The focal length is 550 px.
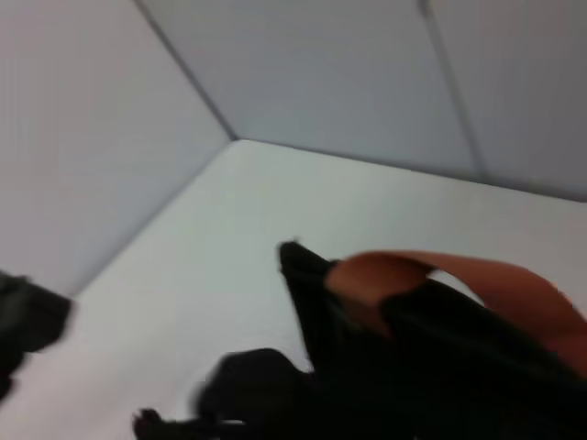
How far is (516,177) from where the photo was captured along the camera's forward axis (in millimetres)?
472

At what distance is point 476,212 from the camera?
0.474 meters

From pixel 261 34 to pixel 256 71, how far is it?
67mm

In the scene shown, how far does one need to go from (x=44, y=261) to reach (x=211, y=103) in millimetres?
290

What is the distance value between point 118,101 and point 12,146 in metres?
0.131

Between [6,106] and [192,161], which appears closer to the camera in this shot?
[6,106]

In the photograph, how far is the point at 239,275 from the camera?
0.570 m

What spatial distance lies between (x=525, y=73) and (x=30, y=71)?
0.507 meters

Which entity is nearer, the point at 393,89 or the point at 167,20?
the point at 393,89

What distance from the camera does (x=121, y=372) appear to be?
0.557 metres

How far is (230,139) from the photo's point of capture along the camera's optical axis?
0.790m

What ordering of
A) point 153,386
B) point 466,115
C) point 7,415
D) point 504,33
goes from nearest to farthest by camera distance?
point 504,33 < point 466,115 < point 153,386 < point 7,415

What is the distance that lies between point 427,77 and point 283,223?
22.6cm

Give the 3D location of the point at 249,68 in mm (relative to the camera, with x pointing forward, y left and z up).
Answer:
(611, 56, 168)

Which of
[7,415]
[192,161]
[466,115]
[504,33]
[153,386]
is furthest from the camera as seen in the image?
[192,161]

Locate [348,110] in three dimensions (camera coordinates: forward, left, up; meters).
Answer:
(0.552, -0.048, 0.110)

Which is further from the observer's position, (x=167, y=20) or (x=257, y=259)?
(x=167, y=20)

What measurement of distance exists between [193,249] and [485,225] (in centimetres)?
33.4

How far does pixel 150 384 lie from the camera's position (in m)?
0.524

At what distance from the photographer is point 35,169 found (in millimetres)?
642

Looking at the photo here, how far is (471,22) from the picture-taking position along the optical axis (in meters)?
0.373

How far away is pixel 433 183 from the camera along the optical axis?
0.523 m

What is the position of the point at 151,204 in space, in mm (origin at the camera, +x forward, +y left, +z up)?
(744, 198, 22)
